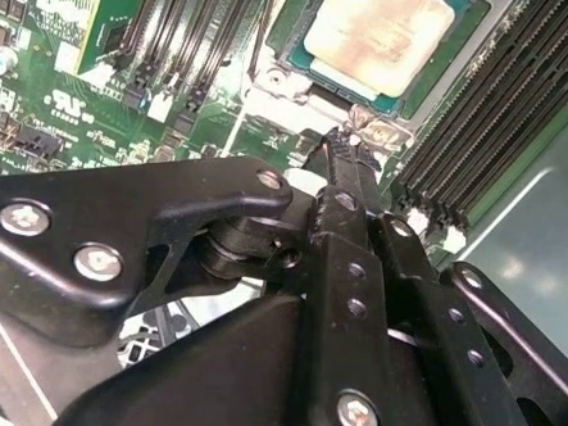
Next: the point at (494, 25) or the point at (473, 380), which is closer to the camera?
The point at (473, 380)
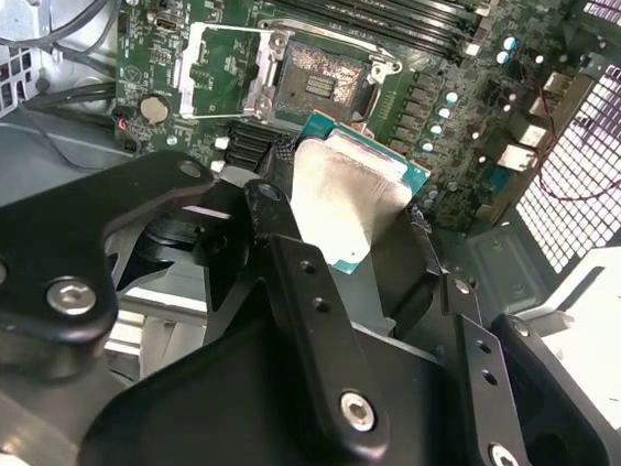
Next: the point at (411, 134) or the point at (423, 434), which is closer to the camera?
The point at (423, 434)
